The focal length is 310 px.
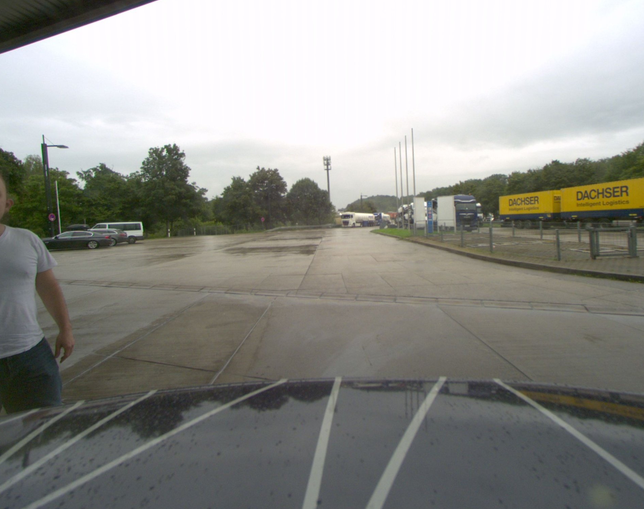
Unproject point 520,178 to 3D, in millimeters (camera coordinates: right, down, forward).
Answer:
(36061, -13755, 52952)

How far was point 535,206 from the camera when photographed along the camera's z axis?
3090cm

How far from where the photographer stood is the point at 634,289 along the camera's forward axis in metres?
6.28

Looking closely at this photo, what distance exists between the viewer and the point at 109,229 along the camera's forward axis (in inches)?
1106

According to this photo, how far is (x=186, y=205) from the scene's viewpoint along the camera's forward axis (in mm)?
44974

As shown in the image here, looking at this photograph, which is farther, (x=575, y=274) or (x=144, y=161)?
(x=144, y=161)

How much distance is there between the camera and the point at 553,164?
50220mm

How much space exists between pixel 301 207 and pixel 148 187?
95.4 feet

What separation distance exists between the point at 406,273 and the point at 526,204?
30.9 meters

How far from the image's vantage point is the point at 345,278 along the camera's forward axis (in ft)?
29.1

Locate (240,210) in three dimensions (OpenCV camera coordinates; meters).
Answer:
(-14.05, -7.85, 54.23)

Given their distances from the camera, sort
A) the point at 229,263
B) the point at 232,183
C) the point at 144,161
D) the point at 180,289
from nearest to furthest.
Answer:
the point at 180,289, the point at 229,263, the point at 144,161, the point at 232,183

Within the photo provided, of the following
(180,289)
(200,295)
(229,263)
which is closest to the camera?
(200,295)

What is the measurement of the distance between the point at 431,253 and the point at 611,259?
6.53 m

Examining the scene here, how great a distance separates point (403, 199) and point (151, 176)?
113 ft

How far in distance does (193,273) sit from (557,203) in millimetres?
33144

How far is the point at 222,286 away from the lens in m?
8.32

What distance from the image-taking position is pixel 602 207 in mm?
23937

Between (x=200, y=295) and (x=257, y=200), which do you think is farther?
(x=257, y=200)

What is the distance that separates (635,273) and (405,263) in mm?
6175

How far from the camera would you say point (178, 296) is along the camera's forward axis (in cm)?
759

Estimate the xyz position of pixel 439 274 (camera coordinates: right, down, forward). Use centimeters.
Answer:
(348, 57, 903)

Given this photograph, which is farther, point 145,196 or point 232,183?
point 232,183
